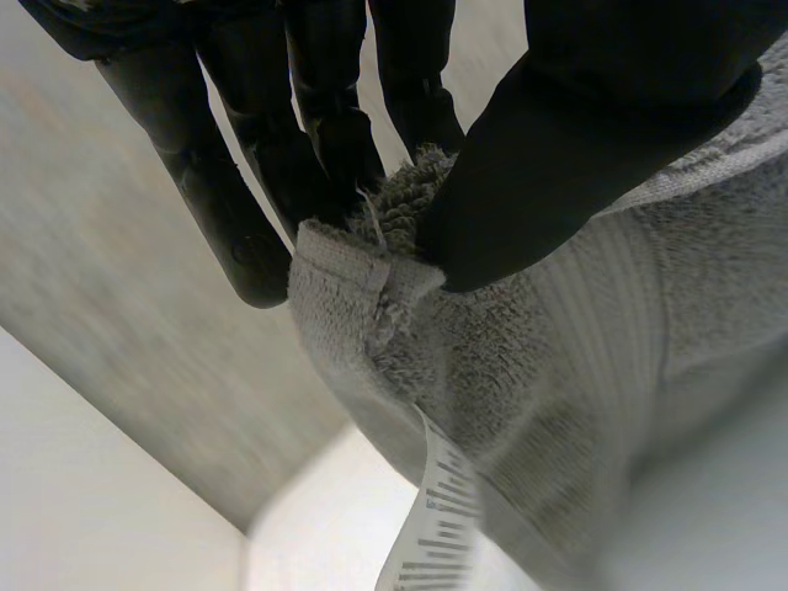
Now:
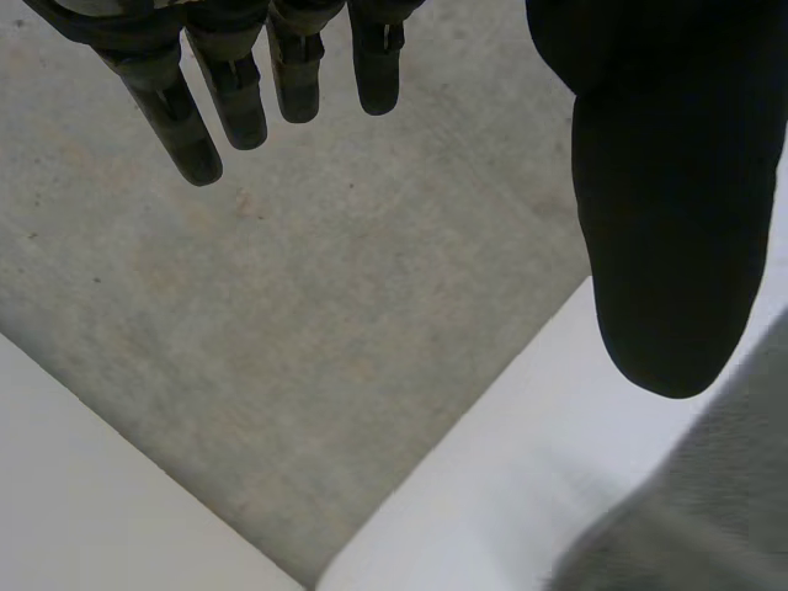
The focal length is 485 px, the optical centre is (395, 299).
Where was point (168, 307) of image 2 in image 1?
[120, 265]
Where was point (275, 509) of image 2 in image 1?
[215, 459]
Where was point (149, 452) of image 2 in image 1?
[93, 403]
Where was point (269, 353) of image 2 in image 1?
[218, 316]
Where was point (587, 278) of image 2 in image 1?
hidden
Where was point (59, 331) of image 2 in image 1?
out of view
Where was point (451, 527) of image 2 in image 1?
[380, 473]
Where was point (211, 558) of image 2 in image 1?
[156, 501]
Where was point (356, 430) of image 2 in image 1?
[296, 390]
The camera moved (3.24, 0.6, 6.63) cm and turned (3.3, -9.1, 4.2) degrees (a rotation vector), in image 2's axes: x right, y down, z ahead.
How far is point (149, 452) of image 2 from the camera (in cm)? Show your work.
Same point in image 1: (93, 403)
Lens distortion: small
Corrected for the turn = (93, 403) rotated by (-3.3, 9.1, -4.2) degrees = (196, 441)
Disparity in x = 196 - 149 = 47 px
Pixels from centre = 196 - 395 = -199 px
Depth = (focal length * move right - pixels from centre * move ahead) / disparity = (485 * 3.24 - (-199) * 6.63) / 47 = (1571.4 - (-1319.37)) / 47 = 2890.77 / 47 = 61.5 cm
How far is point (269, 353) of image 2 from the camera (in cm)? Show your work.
Same point in image 1: (218, 316)
Lens distortion: small
Corrected for the turn = (218, 316) rotated by (-3.3, 9.1, -4.2) degrees = (303, 352)
Disparity in x = 303 - 269 = 34 px
Pixels from centre = 303 - 395 = -92 px
Depth = (focal length * move right - pixels from centre * move ahead) / disparity = (485 * 3.24 - (-92) * 6.63) / 34 = (1571.4 - (-609.96)) / 34 = 2181.36 / 34 = 64.2 cm
